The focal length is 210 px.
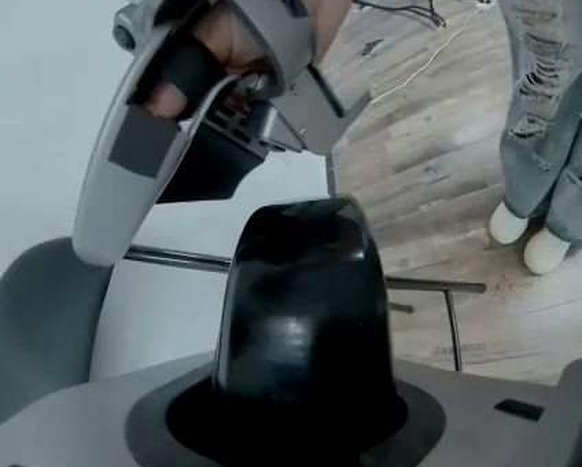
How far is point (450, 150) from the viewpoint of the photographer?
81.3 centimetres

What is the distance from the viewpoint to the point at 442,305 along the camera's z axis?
2.311 ft

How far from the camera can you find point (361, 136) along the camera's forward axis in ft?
4.05

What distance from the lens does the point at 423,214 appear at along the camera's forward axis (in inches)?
32.73

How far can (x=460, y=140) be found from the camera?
30.98 inches

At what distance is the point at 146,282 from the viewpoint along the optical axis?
50.3 cm

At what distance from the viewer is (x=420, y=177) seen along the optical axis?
888 mm

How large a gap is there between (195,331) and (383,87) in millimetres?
1765

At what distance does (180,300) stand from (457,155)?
4.089 ft

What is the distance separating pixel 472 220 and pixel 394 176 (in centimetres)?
43.5

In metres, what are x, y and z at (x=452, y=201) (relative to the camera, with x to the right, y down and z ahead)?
(0.684, -0.146, 0.757)

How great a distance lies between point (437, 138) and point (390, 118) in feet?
1.14

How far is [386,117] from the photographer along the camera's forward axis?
1.14 metres

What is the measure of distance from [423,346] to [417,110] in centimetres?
121.7

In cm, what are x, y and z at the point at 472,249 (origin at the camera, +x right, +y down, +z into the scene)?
(69.7, 5.0, 64.8)

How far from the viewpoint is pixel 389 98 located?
3.847ft

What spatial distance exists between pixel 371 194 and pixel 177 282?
0.97 m

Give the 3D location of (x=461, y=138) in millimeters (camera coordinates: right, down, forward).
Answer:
(806, -463, 785)
